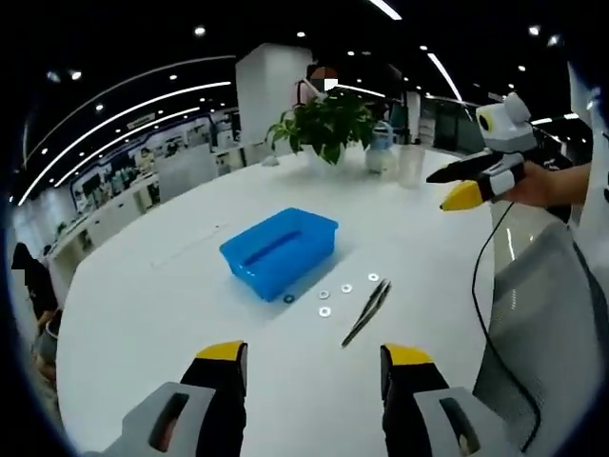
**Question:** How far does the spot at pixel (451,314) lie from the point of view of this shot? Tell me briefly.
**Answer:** 220 mm, roughly.

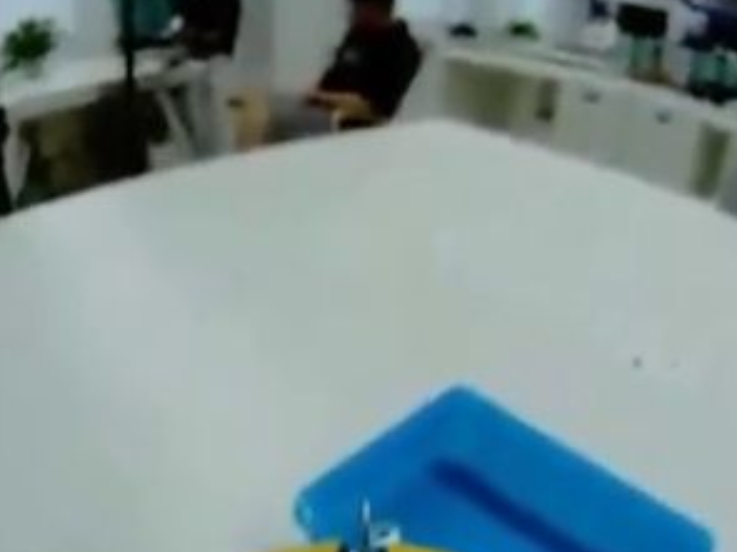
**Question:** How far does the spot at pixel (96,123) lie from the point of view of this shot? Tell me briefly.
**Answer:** 2236 mm, roughly.

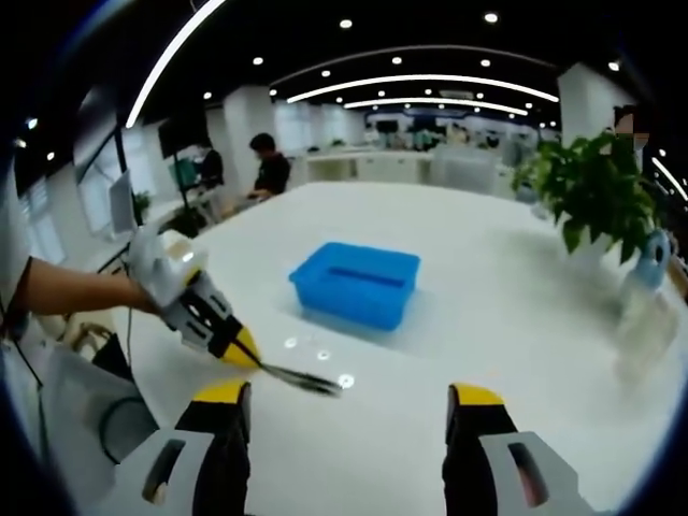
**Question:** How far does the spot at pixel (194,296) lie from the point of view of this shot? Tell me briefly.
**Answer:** 213 mm, roughly.

